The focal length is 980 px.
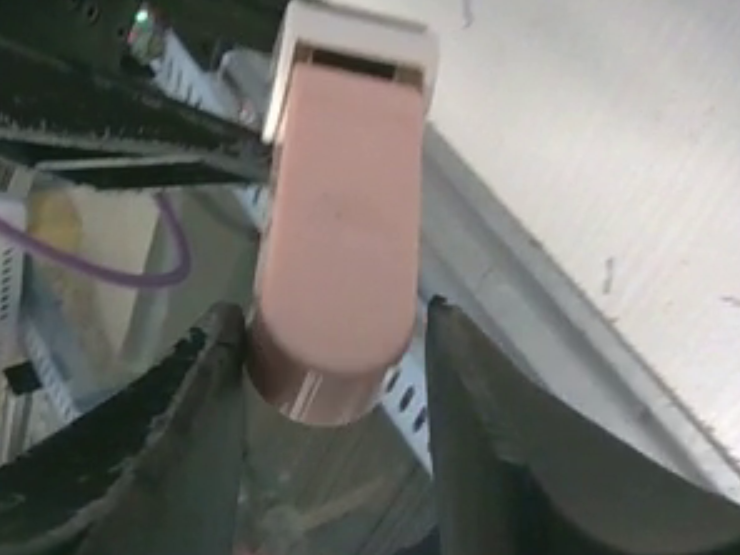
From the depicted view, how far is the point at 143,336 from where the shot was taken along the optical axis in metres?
0.649

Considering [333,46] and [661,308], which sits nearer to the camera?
[333,46]

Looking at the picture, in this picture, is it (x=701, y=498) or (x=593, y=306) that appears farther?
(x=593, y=306)

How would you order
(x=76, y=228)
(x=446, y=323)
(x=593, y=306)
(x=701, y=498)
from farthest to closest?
(x=76, y=228) → (x=593, y=306) → (x=446, y=323) → (x=701, y=498)

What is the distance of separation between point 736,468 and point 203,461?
0.244m

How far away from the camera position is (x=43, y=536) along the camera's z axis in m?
0.060

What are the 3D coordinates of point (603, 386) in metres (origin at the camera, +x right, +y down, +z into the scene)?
(0.080, 0.037, 0.341)

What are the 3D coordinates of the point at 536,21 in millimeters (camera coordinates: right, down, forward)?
(55, -86, 320)

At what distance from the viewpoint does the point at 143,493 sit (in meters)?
0.078

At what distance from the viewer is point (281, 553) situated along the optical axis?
557 mm

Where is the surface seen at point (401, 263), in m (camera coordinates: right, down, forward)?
(0.005, -0.002, 0.150)

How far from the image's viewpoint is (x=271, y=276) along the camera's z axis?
145 millimetres

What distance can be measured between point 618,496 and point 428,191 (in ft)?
1.027

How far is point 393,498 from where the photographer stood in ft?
1.508

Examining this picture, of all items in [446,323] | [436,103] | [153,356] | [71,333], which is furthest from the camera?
[71,333]

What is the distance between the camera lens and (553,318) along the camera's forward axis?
350 millimetres

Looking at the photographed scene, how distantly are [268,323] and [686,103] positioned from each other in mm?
188

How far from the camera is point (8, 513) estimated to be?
0.227 ft

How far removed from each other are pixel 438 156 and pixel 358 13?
21.0 cm

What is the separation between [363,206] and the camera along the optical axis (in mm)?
152

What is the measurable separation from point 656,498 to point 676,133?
233 mm

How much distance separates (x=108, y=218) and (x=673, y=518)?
0.601m
